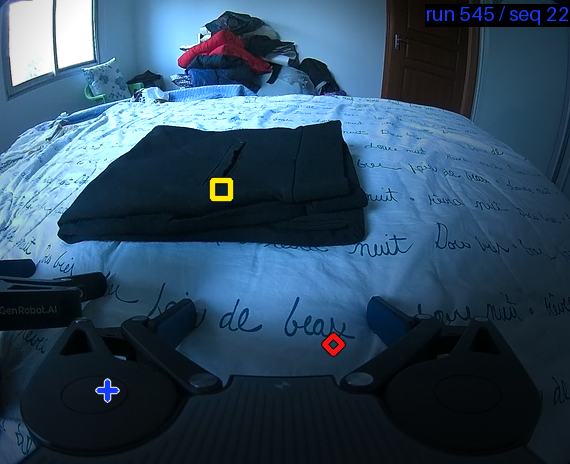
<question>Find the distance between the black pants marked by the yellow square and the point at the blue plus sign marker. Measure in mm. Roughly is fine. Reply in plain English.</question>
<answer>The black pants marked by the yellow square and the point at the blue plus sign marker sit about 167 millimeters from each other.</answer>
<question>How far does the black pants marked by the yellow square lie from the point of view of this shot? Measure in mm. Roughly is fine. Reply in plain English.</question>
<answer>From where the picture was taken, the black pants marked by the yellow square is about 195 millimeters away.</answer>
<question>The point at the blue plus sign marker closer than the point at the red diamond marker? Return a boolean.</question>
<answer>True</answer>
